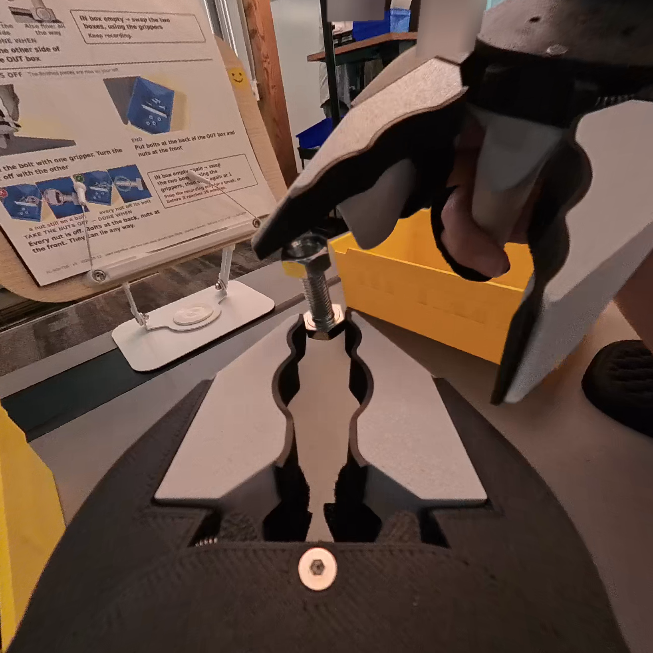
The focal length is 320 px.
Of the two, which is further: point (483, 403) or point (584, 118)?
point (483, 403)

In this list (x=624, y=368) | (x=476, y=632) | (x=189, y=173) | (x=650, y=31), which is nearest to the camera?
(x=476, y=632)

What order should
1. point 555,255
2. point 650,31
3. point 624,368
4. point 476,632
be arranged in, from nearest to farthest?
point 476,632 → point 555,255 → point 650,31 → point 624,368

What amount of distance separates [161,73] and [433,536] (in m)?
0.492

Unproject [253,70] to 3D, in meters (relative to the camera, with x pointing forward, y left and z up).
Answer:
(2.699, 0.585, 2.024)

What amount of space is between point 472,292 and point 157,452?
0.323 m

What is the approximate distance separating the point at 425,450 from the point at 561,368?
357 mm

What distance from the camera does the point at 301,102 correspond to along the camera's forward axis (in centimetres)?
479.9

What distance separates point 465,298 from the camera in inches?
13.35

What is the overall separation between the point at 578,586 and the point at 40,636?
82 millimetres

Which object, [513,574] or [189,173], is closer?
[513,574]

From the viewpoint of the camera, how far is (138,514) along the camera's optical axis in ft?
0.196

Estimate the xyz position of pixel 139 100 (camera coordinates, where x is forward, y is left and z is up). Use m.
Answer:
(0.364, 0.201, 0.242)

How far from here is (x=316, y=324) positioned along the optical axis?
0.433 feet

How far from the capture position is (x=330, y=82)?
1.807m

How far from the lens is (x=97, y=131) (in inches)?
13.51

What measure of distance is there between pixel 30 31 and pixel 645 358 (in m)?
0.658

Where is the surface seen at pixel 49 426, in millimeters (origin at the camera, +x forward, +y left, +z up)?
(357, 311, -114)

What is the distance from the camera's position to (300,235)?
0.388 feet

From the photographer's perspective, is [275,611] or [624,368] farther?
[624,368]

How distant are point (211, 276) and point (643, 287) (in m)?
2.554

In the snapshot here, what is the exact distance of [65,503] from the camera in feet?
0.904

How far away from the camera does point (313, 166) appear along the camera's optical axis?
111 millimetres
